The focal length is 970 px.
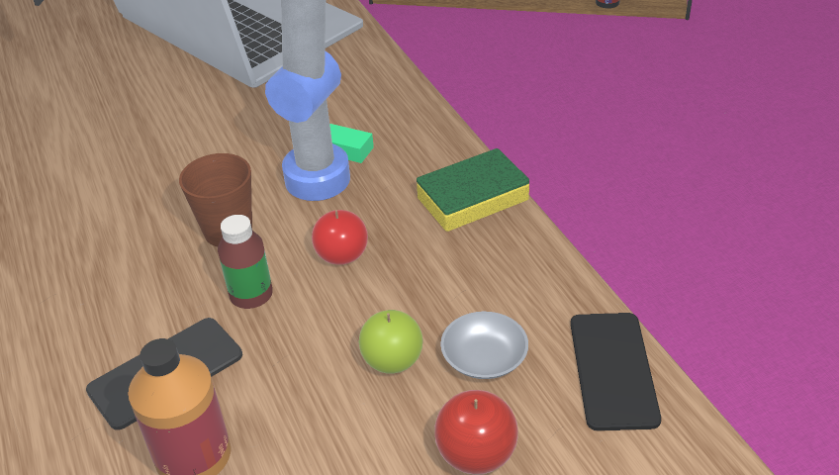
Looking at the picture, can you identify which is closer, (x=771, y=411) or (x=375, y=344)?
(x=375, y=344)

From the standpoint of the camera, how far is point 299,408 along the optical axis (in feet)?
3.05

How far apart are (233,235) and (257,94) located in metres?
0.41

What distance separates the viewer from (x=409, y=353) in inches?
36.41

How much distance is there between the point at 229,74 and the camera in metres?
1.36

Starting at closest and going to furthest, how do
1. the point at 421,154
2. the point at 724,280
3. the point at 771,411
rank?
1. the point at 421,154
2. the point at 771,411
3. the point at 724,280

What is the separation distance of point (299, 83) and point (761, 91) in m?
1.66

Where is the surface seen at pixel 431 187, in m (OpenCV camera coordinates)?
(0.014, -0.057, 1.117)

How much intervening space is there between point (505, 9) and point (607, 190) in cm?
82.1

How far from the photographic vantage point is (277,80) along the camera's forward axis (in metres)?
1.06

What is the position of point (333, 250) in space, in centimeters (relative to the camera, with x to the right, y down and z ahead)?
(-9.1, 1.4, 103.8)

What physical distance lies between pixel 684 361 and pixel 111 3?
1157 millimetres

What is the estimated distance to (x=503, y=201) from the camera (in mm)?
1118

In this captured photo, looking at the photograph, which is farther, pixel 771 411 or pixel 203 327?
pixel 771 411

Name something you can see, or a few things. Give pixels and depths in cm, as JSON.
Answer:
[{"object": "cup", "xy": [216, 182], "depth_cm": 111.3}, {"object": "sponge", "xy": [472, 189], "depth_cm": 111.1}]

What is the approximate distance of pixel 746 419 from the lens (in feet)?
5.46

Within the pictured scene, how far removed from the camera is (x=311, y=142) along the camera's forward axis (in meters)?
1.11

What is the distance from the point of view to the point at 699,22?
2.63m
